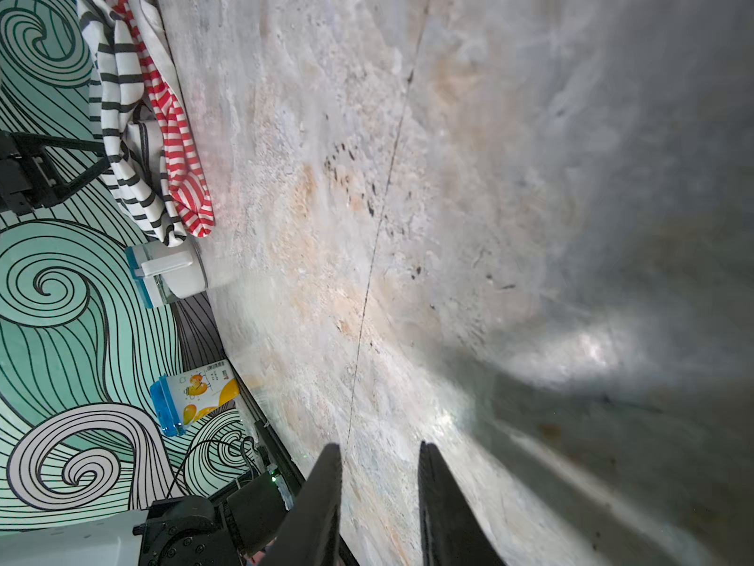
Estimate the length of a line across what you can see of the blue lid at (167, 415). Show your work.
Physical span: about 8.4 cm
Endpoints: (155, 382), (175, 436)
Span in the image = sqrt((175 - 155)^2 + (436 - 382)^2) = 58 px
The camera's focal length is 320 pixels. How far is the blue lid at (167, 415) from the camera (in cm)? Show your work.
Depth = focal length * physical span / span in the image = 320 * 8.4 / 58 = 46.3 cm
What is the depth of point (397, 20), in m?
0.076
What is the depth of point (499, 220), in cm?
7.0
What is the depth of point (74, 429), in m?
0.502
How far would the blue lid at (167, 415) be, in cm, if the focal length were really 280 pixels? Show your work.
Depth = focal length * physical span / span in the image = 280 * 8.4 / 58 = 40.6 cm
